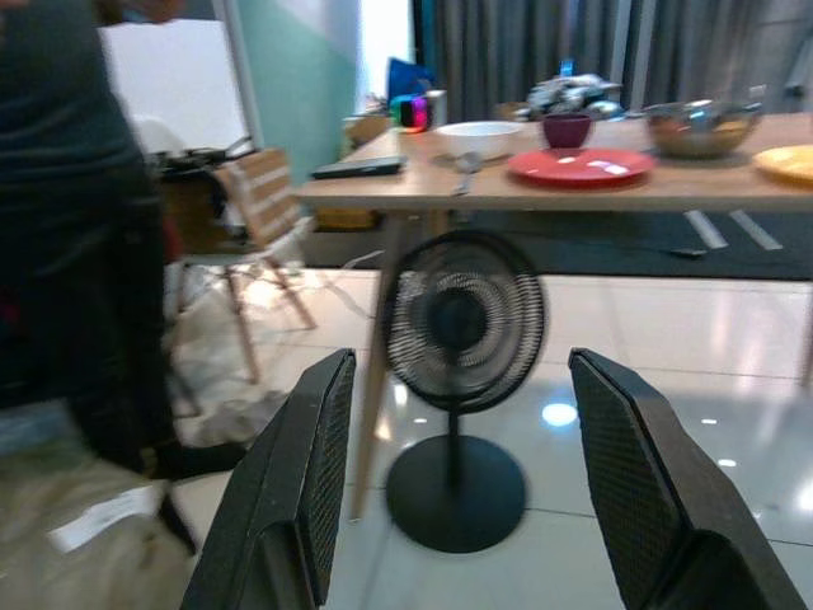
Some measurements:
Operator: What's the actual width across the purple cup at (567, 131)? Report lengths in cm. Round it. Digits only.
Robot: 8
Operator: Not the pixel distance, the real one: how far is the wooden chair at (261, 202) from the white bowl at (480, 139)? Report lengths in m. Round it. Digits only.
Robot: 0.73
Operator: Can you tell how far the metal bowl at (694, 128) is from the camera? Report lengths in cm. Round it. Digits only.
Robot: 78
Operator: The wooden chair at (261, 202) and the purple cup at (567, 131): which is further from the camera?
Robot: wooden chair
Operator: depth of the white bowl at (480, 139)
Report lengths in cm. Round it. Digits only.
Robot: 83
